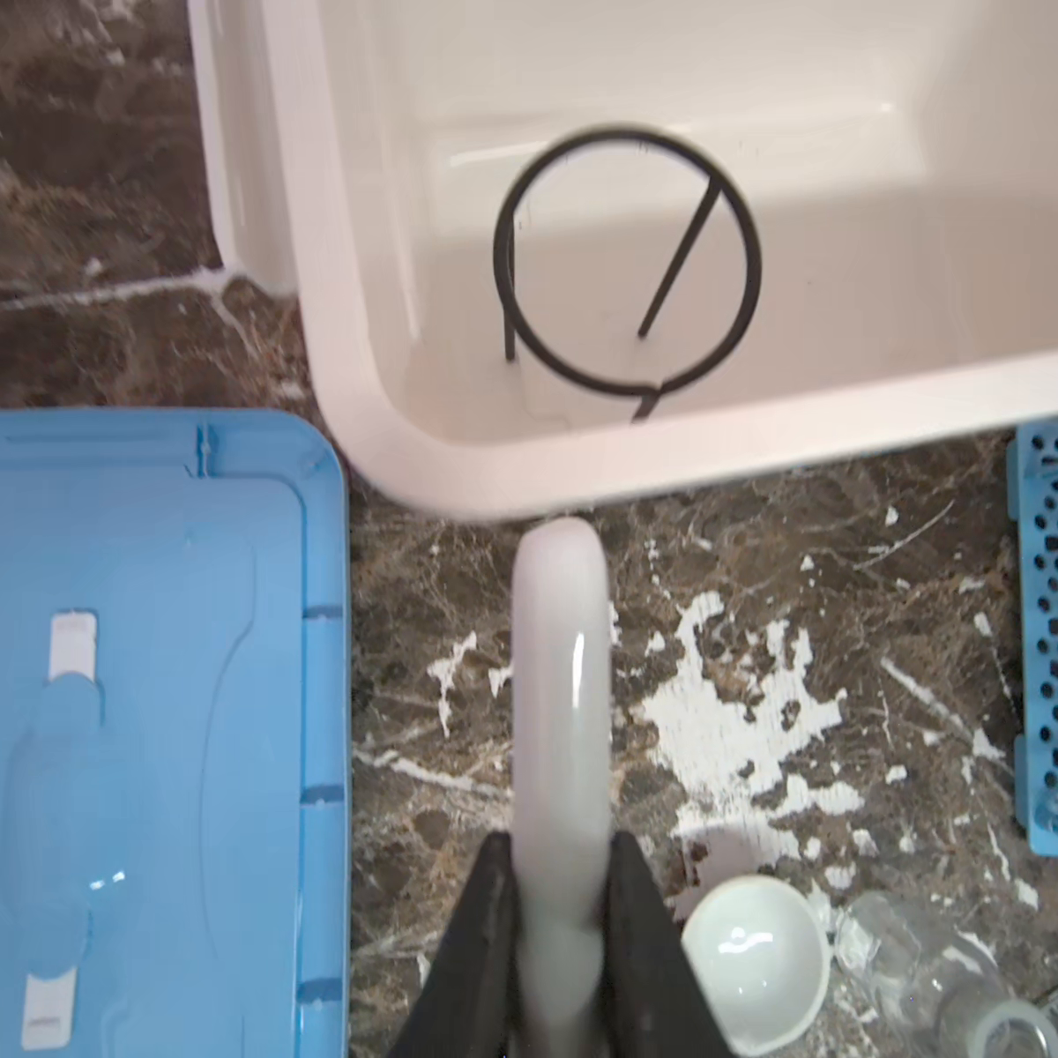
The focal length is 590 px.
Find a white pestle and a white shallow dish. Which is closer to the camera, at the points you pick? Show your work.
White pestle: pixel (563, 711), depth ≈ 7.3 cm
White shallow dish: pixel (757, 949), depth ≈ 25.9 cm
Comparison: 7.3 < 25.9
Answer: white pestle
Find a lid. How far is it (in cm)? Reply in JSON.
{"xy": [40, 692], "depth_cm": 26.3}
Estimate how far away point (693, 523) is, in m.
0.301
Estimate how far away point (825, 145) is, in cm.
33.4
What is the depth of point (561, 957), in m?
0.073
